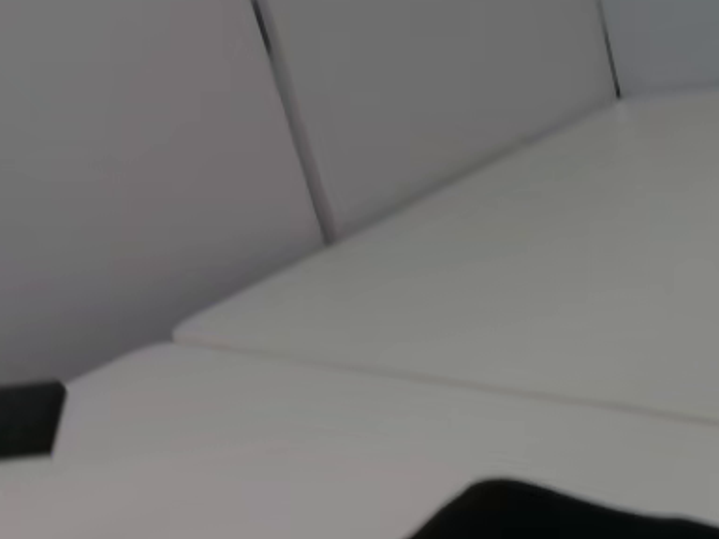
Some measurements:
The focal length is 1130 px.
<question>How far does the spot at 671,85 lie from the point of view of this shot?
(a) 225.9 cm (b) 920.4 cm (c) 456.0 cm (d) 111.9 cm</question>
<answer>(d) 111.9 cm</answer>
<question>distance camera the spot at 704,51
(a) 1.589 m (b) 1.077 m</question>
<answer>(b) 1.077 m</answer>
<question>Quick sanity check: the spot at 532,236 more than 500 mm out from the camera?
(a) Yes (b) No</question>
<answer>(a) Yes</answer>
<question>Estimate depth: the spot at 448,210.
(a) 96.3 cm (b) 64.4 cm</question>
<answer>(a) 96.3 cm</answer>
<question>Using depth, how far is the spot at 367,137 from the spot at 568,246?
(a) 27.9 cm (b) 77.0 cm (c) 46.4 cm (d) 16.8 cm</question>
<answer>(a) 27.9 cm</answer>
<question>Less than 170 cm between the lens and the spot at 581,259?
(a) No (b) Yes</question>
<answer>(b) Yes</answer>
